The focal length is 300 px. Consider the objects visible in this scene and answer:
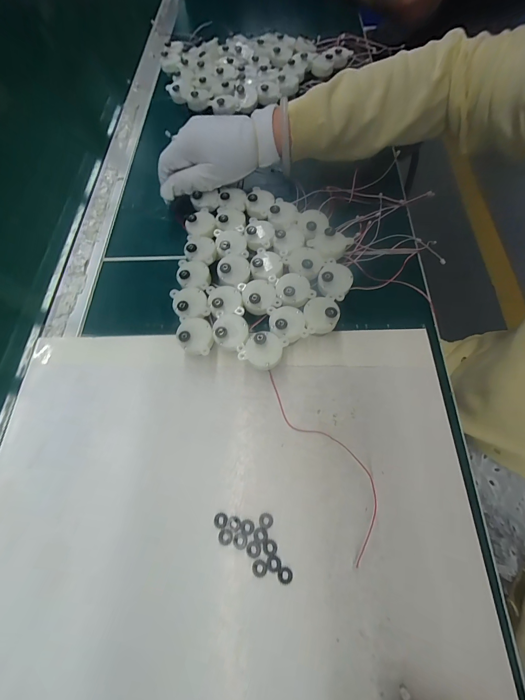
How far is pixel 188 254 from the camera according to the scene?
30.7cm

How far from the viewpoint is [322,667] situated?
0.643 feet

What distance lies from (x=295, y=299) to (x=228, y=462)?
0.507 feet

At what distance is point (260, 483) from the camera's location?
240mm

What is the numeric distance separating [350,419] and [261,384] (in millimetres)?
82

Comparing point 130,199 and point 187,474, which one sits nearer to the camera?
point 187,474

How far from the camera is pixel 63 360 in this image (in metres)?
0.292

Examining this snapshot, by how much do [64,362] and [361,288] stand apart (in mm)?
301

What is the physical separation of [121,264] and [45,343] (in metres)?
0.115

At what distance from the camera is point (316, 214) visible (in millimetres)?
316

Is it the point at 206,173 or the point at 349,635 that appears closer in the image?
the point at 349,635

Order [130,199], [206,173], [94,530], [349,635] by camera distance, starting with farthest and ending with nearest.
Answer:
[130,199] → [206,173] → [94,530] → [349,635]

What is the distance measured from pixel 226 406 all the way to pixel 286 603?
148 mm

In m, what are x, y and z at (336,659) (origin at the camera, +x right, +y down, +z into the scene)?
(0.048, 0.201, 0.197)

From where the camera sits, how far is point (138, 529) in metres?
0.234

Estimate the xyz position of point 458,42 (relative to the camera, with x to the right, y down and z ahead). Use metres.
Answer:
(0.169, -0.266, 0.262)

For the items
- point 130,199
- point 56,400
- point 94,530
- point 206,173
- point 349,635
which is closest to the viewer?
point 349,635

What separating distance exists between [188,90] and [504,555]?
0.631m

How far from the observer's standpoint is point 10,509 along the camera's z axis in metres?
0.241

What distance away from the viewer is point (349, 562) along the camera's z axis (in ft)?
0.704

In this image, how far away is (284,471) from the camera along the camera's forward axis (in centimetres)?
24.4

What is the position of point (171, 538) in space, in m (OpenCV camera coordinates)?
(-0.069, 0.142, 0.229)

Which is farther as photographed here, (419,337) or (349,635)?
(419,337)
